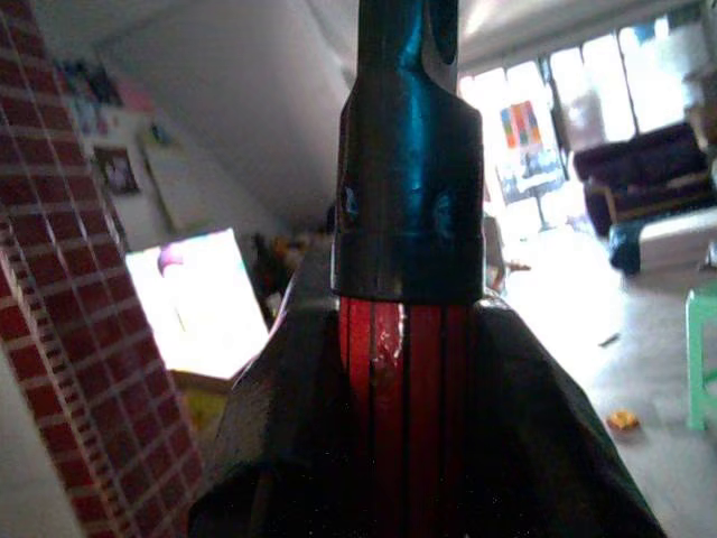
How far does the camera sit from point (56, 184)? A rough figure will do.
about 0.56 m
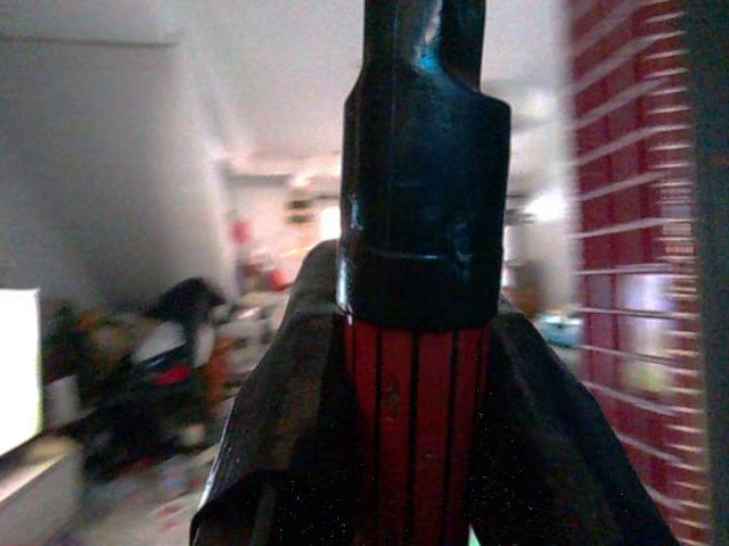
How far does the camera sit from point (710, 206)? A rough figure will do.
about 0.44 m
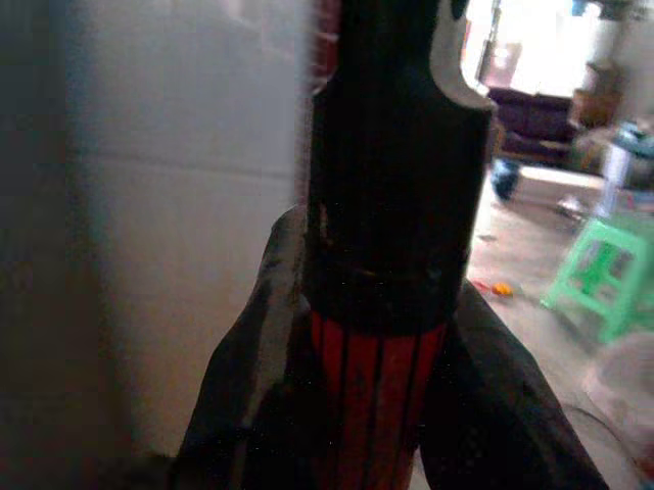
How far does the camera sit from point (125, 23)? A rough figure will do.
about 0.48 m
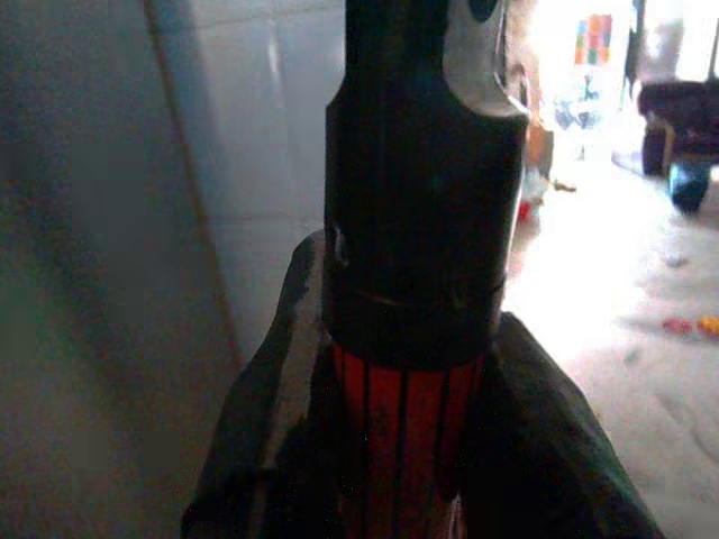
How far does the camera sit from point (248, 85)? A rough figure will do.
about 0.52 m
